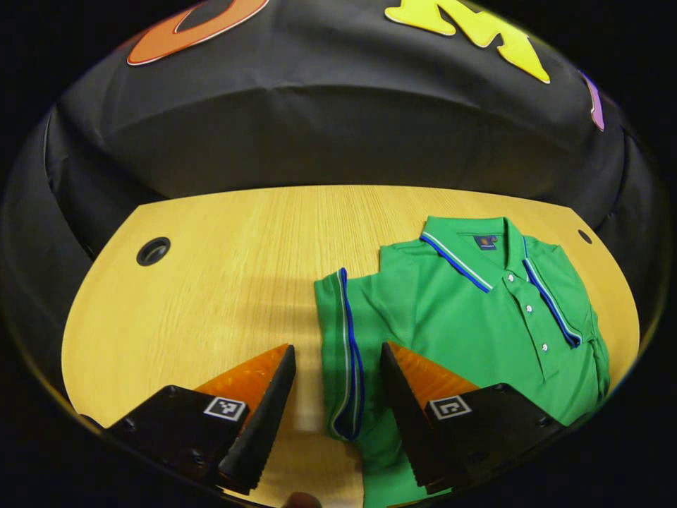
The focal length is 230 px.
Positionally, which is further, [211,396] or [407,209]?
[407,209]

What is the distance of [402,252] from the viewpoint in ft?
0.739

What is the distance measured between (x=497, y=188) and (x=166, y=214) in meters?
0.602

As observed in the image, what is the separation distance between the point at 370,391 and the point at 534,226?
39.7 centimetres

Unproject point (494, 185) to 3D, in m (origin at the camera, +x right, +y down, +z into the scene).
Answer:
(0.305, -0.154, 0.346)

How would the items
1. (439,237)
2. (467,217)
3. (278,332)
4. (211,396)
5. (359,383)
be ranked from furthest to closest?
(467,217) → (439,237) → (278,332) → (359,383) → (211,396)

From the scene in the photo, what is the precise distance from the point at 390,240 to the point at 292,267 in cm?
11.3

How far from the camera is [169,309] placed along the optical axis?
164mm

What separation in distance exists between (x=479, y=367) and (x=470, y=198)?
31.5 centimetres

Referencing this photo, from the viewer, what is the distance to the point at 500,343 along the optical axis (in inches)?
5.79

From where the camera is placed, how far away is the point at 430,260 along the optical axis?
22.2cm

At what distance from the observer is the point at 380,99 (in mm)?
232

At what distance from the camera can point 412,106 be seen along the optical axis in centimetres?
23.8

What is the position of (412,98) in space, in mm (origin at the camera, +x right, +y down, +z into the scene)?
(101, -244, 228)

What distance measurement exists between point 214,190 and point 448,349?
0.400 metres

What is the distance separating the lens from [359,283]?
0.649 ft

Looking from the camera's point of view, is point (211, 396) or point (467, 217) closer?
point (211, 396)

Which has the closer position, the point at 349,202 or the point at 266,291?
the point at 266,291

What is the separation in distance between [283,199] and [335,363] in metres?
0.254

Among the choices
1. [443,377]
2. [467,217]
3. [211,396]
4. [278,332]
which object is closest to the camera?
[211,396]

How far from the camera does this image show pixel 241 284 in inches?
7.59

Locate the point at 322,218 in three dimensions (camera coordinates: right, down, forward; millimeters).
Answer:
(-20, -50, 273)

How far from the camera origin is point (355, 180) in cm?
33.6
